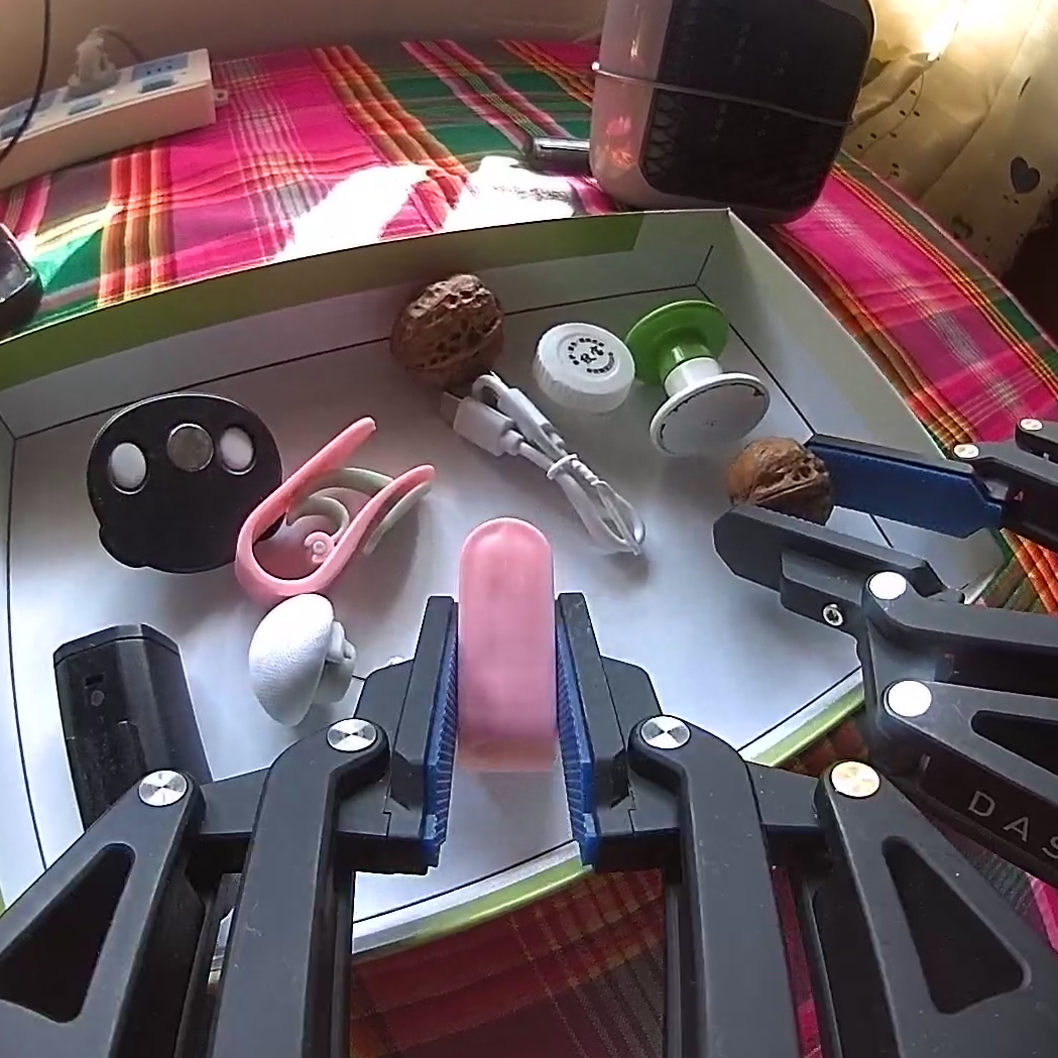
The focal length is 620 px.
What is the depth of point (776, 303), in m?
0.19
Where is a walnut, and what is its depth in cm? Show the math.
Location: (449, 332)
Endpoints: (412, 373), (491, 294)
Size in the image = √((491 − 412)² + (373 − 294)²) = 112 px
Actual size ≈ 2.9 cm
Depth = focal length × actual size / size in the image = 620 × 2.9 / 112 = 16.1 cm
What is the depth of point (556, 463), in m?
0.15
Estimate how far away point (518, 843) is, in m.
0.11
